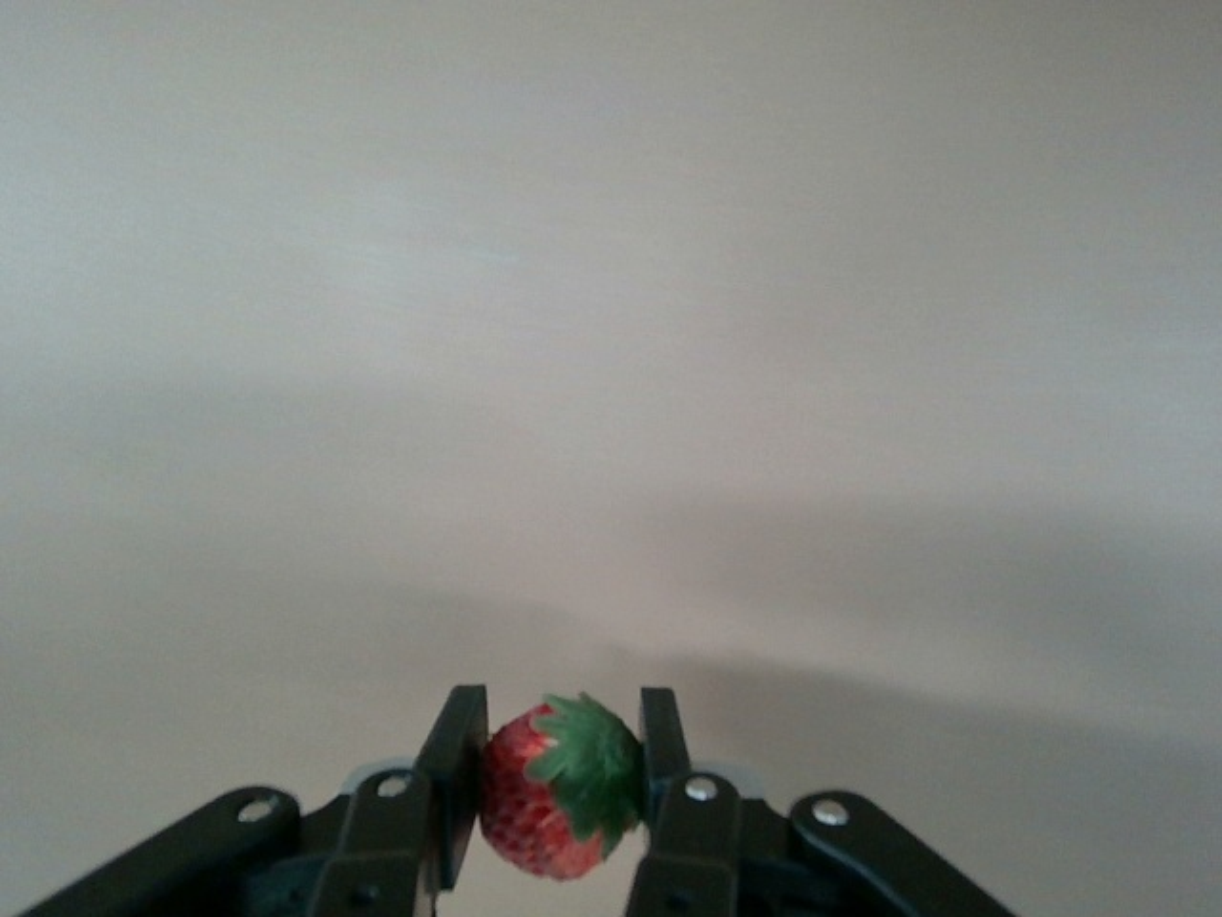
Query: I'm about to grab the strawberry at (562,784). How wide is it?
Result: 33 millimeters, roughly.
